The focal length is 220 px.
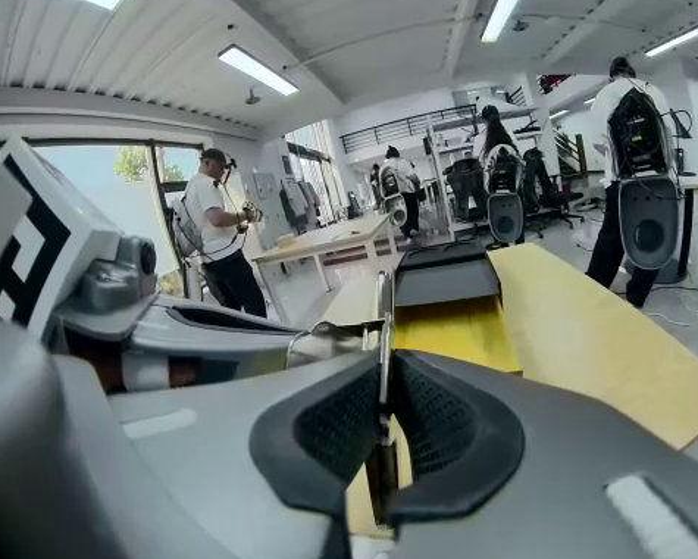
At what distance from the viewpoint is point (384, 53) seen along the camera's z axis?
19.497 ft

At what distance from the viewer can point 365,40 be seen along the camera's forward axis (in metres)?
4.88

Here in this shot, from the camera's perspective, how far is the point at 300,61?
5528mm

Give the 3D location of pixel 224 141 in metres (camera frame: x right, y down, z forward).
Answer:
(-6.627, -6.554, 9.554)

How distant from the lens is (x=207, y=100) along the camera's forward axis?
690.6 cm

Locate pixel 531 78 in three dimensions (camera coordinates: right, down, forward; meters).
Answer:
(8.967, -10.161, 6.041)

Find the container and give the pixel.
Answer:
(441, 272)

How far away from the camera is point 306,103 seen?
947.8 centimetres

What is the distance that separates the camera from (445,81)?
7.63 metres

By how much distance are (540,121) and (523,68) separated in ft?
10.52

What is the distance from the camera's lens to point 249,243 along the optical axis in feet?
33.58

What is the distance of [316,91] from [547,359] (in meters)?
12.22

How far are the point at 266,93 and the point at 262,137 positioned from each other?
410.9 cm

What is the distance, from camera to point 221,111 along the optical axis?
8095mm

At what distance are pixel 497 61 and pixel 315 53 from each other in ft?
29.26
